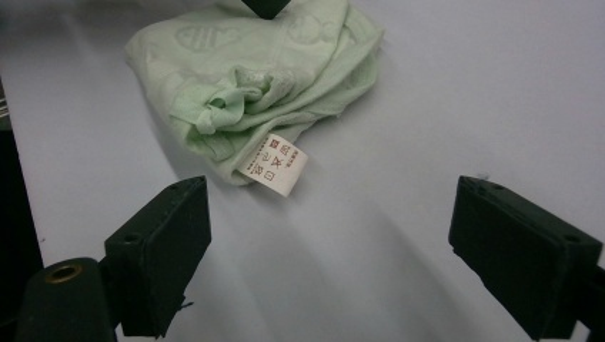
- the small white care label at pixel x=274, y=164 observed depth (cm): 13.8
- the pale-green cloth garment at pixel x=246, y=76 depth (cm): 14.1
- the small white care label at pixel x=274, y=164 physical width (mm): 24
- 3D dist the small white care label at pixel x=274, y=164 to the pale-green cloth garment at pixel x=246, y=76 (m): 0.042
